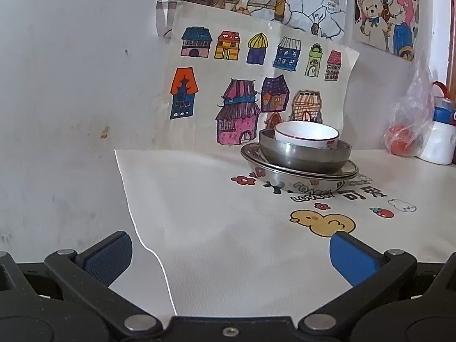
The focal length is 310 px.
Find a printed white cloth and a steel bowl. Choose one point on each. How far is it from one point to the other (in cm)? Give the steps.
Printed white cloth: pixel (433, 218), depth ≈ 32.5 cm
Steel bowl: pixel (303, 159), depth ≈ 35.9 cm
Offset across the image ≈ 18.7 cm
Depth offset = 35.9 − 32.5 = 3.4 cm
Distance = √(offset across the image² + depth offset²) = √(18.7² + 3.4²) = 19.0 cm
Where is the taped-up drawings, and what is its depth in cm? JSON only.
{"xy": [260, 82], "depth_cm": 50.5}
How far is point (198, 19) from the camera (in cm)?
43.0
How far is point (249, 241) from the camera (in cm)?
25.0
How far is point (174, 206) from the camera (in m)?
0.30
